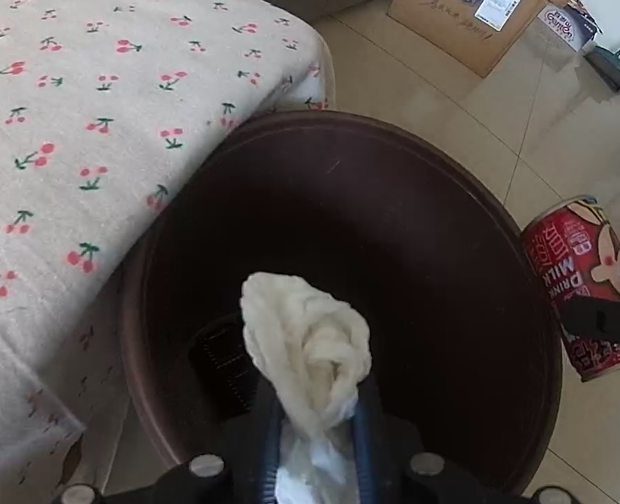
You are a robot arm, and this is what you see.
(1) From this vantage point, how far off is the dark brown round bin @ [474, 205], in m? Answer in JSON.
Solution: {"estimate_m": 0.29}
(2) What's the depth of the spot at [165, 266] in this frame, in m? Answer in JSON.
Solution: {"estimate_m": 0.19}
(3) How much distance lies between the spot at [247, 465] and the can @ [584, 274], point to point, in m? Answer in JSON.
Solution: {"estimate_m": 0.17}
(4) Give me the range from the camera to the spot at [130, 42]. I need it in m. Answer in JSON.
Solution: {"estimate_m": 0.20}
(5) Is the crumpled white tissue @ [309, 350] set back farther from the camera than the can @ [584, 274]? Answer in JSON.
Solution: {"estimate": false}
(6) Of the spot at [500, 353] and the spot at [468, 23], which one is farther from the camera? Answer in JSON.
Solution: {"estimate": "spot at [468, 23]"}
